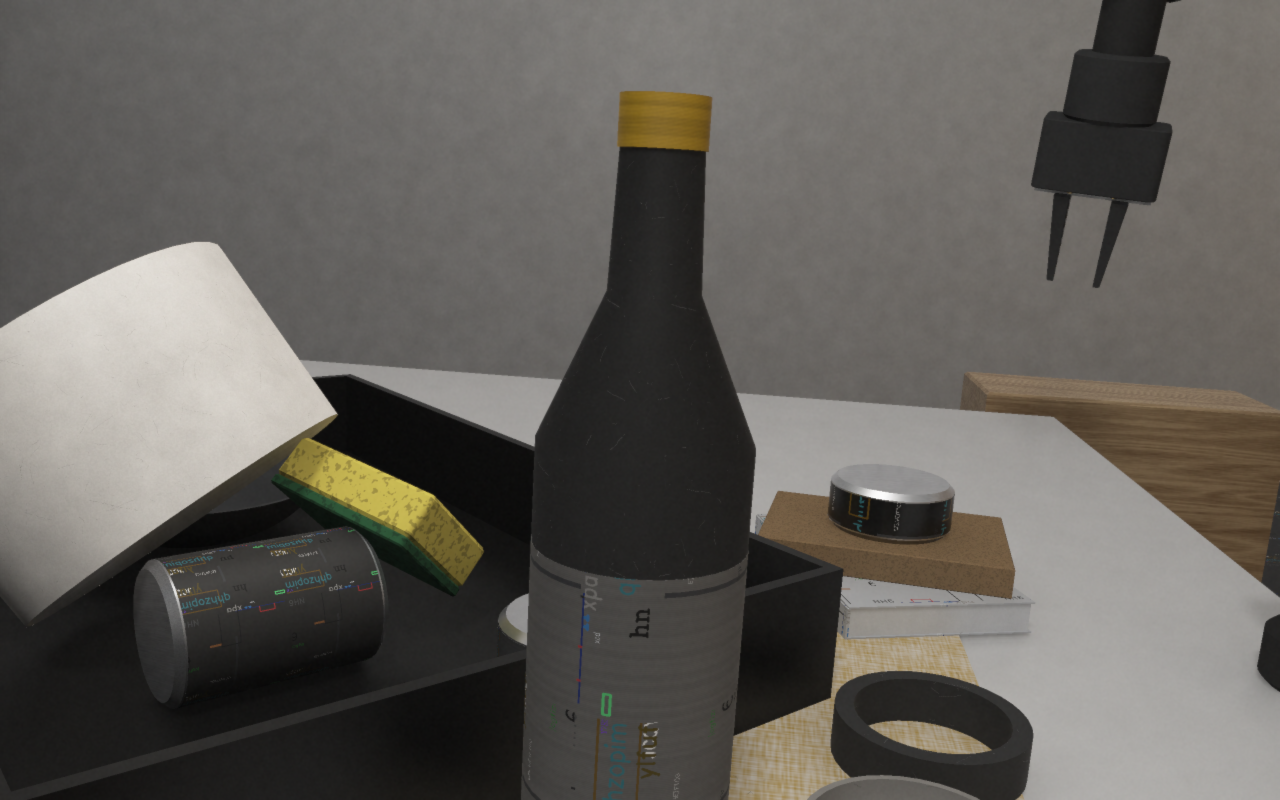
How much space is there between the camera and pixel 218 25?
12.522 feet

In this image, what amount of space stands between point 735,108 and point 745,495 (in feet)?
11.893

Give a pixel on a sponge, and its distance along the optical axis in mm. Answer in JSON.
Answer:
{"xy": [381, 514], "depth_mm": 581}

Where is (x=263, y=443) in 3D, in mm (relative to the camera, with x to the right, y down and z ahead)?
(-189, 22, 552)

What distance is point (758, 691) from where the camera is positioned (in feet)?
1.841

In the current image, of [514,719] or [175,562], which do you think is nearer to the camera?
[514,719]

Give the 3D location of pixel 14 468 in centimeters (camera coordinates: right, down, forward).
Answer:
(-29.1, 3.2, 51.1)

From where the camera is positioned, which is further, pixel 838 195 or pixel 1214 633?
pixel 838 195

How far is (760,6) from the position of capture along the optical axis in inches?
147.66

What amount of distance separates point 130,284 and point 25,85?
400.0 cm

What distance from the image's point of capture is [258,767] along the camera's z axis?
1.276 ft

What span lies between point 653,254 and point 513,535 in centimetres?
50.8

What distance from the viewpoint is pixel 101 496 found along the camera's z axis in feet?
1.687

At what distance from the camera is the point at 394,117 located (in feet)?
12.670

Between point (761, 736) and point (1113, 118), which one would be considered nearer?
point (761, 736)

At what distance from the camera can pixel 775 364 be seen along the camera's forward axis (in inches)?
157.39

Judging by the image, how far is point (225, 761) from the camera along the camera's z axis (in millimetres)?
380

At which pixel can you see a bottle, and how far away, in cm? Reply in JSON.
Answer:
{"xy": [641, 505], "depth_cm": 34.2}

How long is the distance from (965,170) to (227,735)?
3.800 metres
